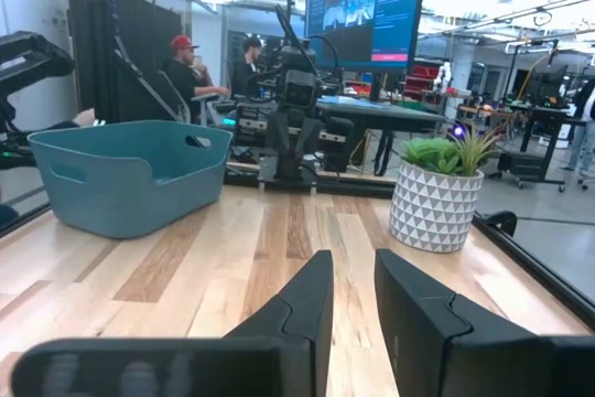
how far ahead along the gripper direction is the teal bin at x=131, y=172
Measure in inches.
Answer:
Around 13.0 in.
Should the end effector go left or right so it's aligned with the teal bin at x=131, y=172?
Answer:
Left.
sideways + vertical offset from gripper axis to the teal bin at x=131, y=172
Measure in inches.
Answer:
Left by 9.6 in, down by 2.6 in.
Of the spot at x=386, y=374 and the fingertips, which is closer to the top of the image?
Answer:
The fingertips.
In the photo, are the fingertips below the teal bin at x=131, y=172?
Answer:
Yes.
